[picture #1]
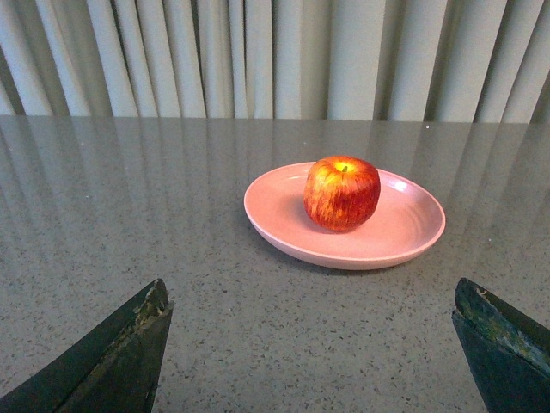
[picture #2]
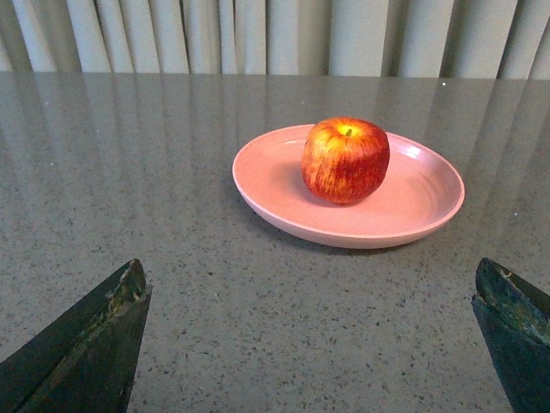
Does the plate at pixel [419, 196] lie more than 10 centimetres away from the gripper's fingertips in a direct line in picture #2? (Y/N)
Y.
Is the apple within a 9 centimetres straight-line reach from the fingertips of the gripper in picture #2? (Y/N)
N.
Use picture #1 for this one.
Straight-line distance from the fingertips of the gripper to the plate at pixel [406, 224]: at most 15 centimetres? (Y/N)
N.
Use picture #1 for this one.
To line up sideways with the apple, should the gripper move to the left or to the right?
Right.
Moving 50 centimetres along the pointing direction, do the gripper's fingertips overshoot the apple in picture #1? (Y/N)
Y.
